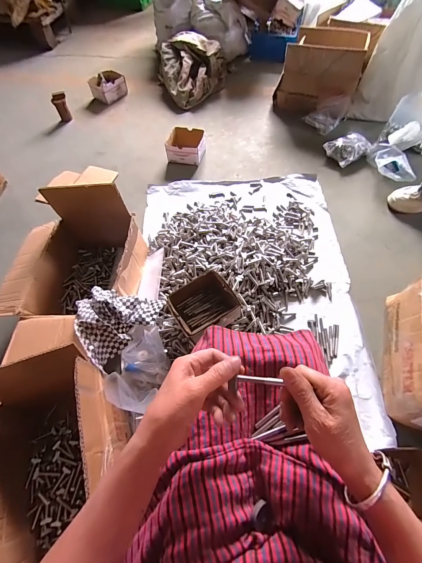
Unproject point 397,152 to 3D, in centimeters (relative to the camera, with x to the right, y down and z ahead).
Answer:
(76.1, -52.7, 107.6)

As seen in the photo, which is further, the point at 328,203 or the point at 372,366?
the point at 328,203

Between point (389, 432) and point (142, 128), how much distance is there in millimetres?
1563

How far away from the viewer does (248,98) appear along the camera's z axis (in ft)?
4.853

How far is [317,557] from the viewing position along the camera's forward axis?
0.297 m

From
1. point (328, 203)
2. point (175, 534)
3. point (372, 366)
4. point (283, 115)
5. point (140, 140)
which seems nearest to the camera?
point (175, 534)

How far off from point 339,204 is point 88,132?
4.119 feet

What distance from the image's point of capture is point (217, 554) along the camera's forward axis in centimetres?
29.3

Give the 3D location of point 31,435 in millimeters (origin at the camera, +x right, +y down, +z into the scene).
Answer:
(-427, 367, 629)

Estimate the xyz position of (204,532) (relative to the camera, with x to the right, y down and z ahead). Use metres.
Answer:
(-0.007, 0.279, 0.293)

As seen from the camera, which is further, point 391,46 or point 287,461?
point 391,46

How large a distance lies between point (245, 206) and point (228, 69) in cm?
112.6

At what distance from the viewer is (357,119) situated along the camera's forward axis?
132.6 centimetres

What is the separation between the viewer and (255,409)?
391 millimetres

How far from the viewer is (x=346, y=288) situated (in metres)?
0.853

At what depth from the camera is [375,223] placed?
101.3 cm

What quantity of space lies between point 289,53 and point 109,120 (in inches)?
36.78

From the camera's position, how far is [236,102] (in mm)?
1470

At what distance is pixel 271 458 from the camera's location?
0.348 metres

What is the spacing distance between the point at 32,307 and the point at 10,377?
230mm

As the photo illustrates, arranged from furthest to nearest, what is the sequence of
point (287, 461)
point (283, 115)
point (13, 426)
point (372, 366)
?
point (283, 115), point (372, 366), point (13, 426), point (287, 461)

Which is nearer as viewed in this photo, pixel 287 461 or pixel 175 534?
pixel 175 534

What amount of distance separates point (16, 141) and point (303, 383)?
1.713 metres
